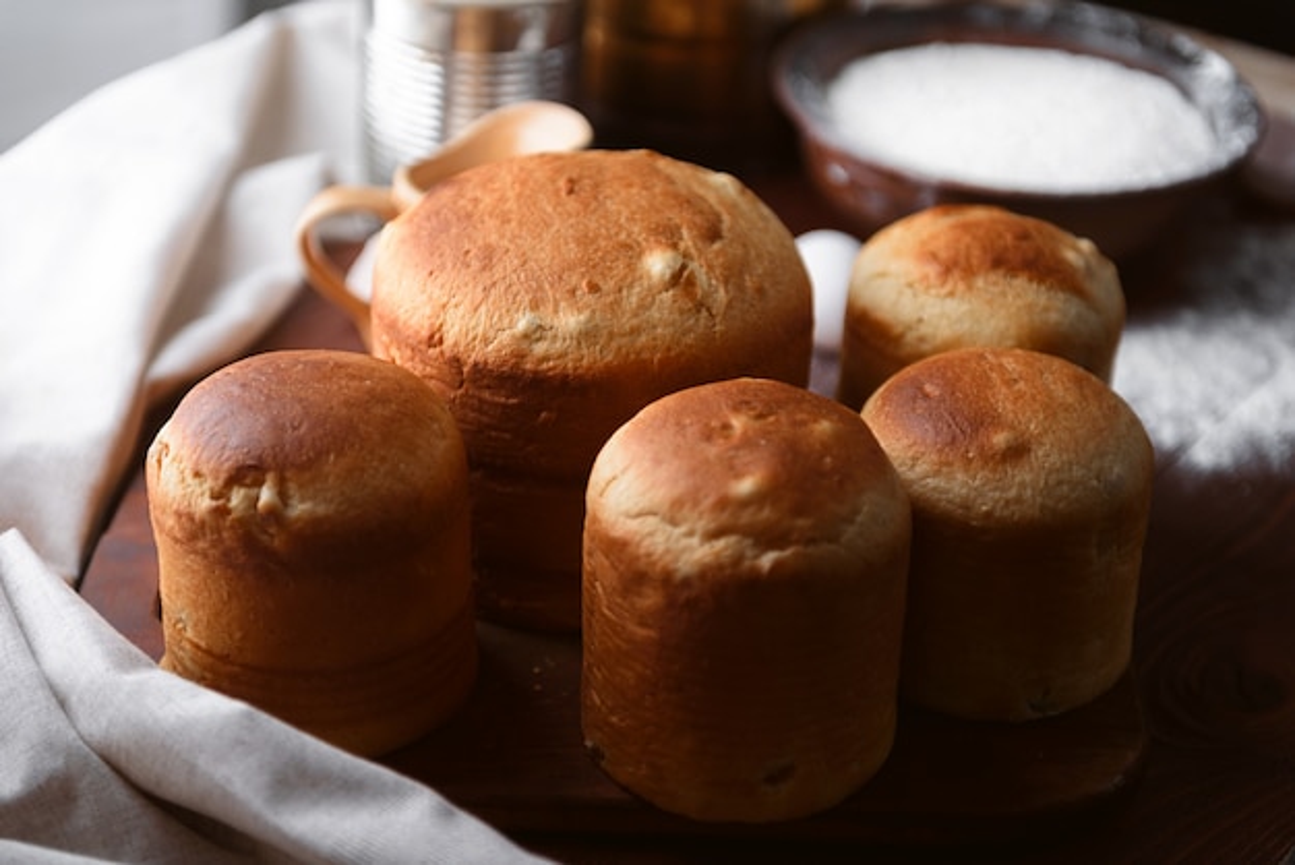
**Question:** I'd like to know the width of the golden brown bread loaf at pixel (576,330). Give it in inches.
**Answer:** 5.2 inches

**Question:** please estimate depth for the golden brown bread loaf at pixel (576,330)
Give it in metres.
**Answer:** 0.657 metres

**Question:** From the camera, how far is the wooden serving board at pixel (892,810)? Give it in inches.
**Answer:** 25.1 inches

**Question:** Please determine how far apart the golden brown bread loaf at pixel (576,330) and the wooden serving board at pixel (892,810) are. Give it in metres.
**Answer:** 0.149 metres

